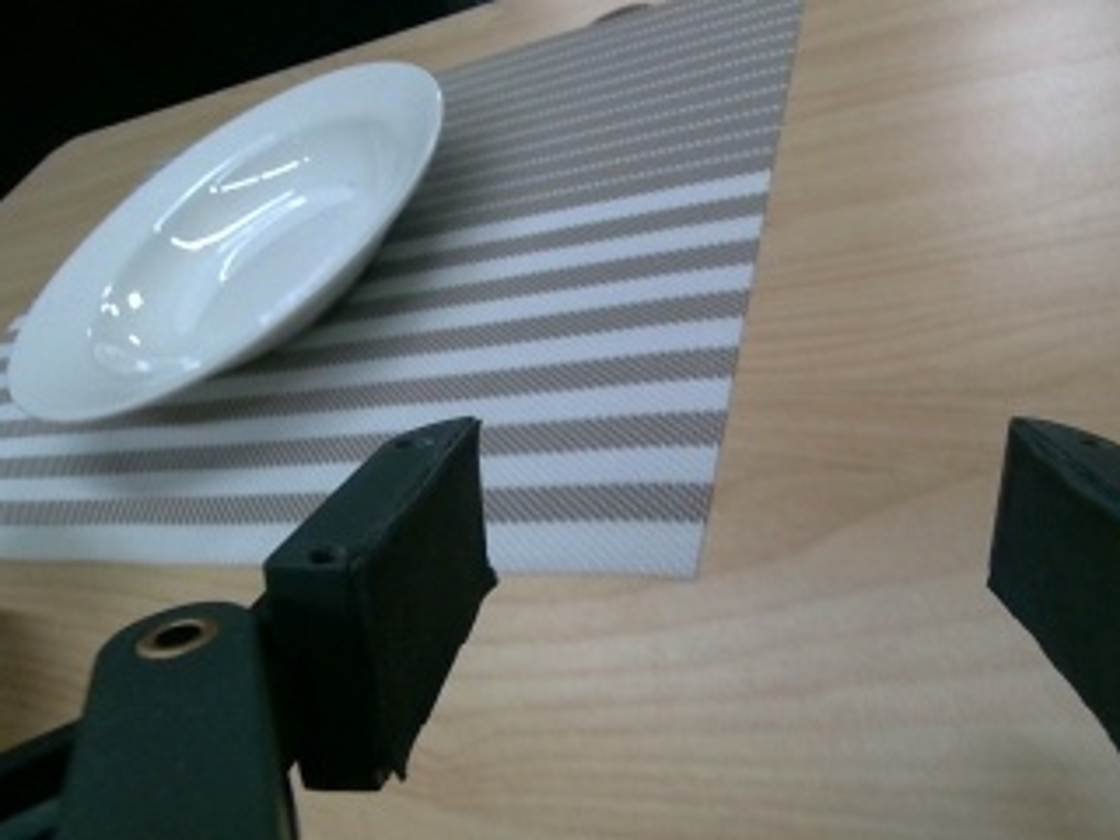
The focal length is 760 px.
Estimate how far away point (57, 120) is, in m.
1.201
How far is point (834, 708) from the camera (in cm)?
15.5
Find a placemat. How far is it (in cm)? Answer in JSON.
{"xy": [537, 316], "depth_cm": 26.5}
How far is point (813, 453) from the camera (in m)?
0.192
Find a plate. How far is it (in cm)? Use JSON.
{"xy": [232, 246], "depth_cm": 37.2}
